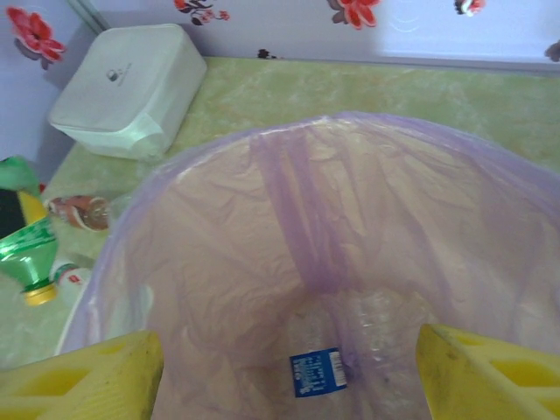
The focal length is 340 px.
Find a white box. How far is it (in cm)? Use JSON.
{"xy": [123, 104], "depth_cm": 59.0}
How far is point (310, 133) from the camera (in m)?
0.193
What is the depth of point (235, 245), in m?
0.270
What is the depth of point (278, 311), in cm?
39.8
